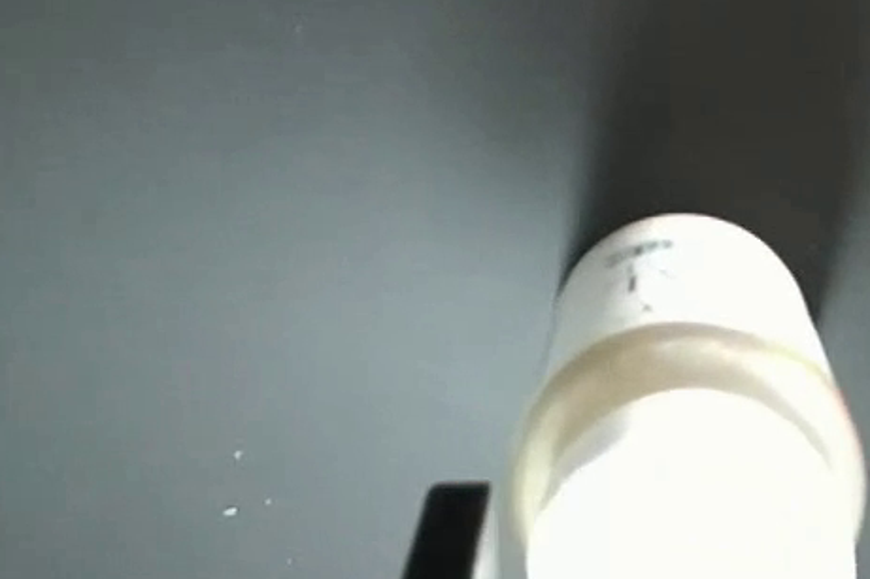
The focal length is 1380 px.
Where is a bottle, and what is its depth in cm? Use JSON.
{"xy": [693, 557], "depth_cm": 17.0}
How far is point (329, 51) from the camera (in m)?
0.259
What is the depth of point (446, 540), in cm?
14.1
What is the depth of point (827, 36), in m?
0.256
